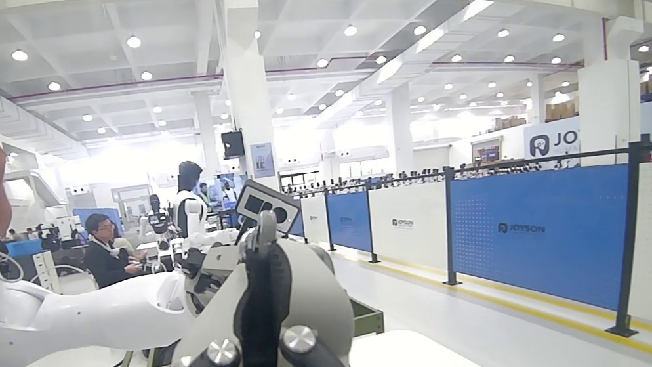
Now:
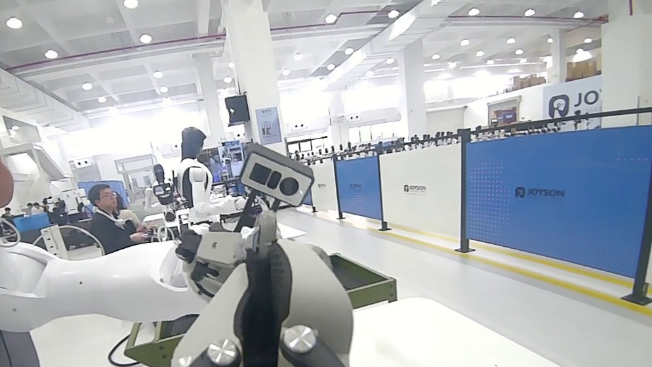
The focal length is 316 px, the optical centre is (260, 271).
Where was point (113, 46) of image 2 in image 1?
[115, 81]
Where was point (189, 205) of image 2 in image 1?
[183, 235]
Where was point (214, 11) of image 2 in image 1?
[212, 53]
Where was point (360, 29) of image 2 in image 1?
[350, 73]
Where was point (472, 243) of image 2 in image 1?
[459, 276]
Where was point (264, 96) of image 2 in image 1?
[258, 132]
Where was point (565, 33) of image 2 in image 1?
[544, 77]
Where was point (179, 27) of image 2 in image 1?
[179, 66]
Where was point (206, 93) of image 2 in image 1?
[203, 128]
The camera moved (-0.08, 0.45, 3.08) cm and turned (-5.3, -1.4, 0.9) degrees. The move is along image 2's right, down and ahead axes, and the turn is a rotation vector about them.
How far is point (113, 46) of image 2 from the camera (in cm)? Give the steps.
Same point in image 1: (115, 81)
Lens distortion: too large to triangulate
Depth ≈ 784.3 cm
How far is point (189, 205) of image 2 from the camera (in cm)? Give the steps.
Same point in image 1: (183, 235)
Lens distortion: small
Without the rotation = (183, 235) rotated by (5.3, 1.4, -0.9) degrees = (189, 206)
Disparity in y = 206 - 205 = 1 px, too small to triangulate
Depth ≈ 237.6 cm
